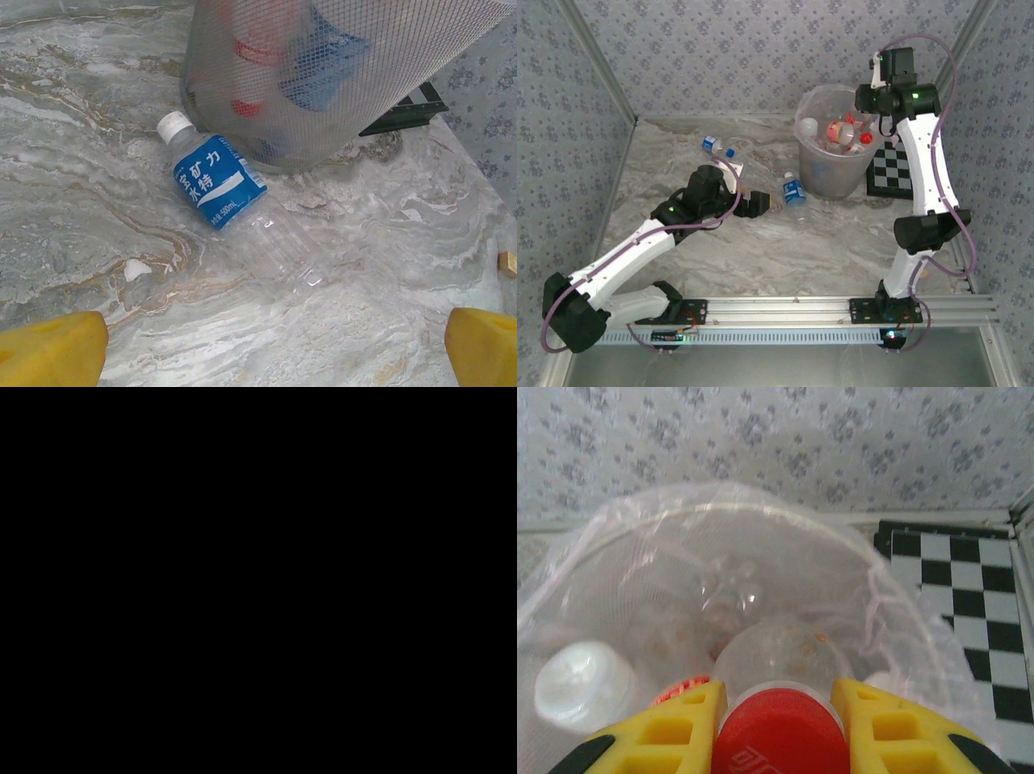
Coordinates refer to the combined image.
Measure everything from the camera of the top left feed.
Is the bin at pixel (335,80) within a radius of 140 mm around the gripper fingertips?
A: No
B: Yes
A: No
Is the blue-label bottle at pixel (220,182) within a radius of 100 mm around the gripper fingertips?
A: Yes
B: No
B: No
